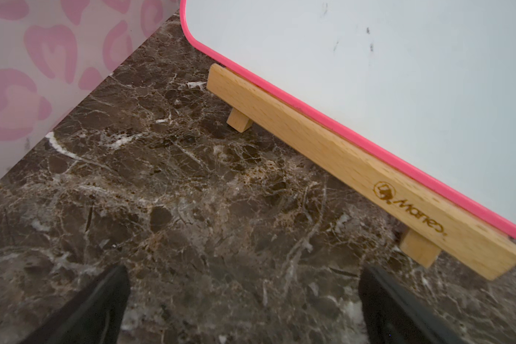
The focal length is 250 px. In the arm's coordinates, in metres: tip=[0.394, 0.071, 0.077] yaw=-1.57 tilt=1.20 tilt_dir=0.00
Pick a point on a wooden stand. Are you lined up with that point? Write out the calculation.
Wooden stand: pixel (356, 167)
Going straight down, the gripper lands at: (241, 310)
Gap right in the image ≈ 0.062 m
Gap up in the image ≈ 0.054 m
Image right, in the arm's axes = (cos(yaw), sin(yaw)) = (cos(-1.57), sin(-1.57)) = (0.001, -1.000)
Image up, in the arm's axes = (-sin(yaw), cos(yaw)) = (1.000, 0.001)
Move = gap right × image right + gap up × image up = 0.062 × (0.001, -1.000) + 0.054 × (1.000, 0.001) = (0.054, -0.062) m
Target = tip + move = (0.394, 0.071) + (0.054, -0.062) = (0.448, 0.009) m
Length of the move = √(0.054² + (-0.062)²) = 0.082 m
Lined up (within 0.02 m)? 0.082 ≥ 0.02, so no
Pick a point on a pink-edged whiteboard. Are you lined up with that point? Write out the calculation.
Pink-edged whiteboard: pixel (394, 52)
Going straight down, the gripper lands at: (241, 310)
Gap right in the image ≈ 0.070 m
Gap up in the image ≈ 0.078 m
Image right, in the arm's axes = (cos(yaw), sin(yaw)) = (cos(-1.57), sin(-1.57)) = (0.001, -1.000)
Image up, in the arm's axes = (-sin(yaw), cos(yaw)) = (1.000, 0.001)
Move = gap right × image right + gap up × image up = 0.070 × (0.001, -1.000) + 0.078 × (1.000, 0.001) = (0.078, -0.070) m
Target = tip + move = (0.394, 0.071) + (0.078, -0.070) = (0.472, 0.001) m
Length of the move = √(0.078² + (-0.070)²) = 0.105 m
Lined up (within 0.02 m)? 0.105 ≥ 0.02, so no
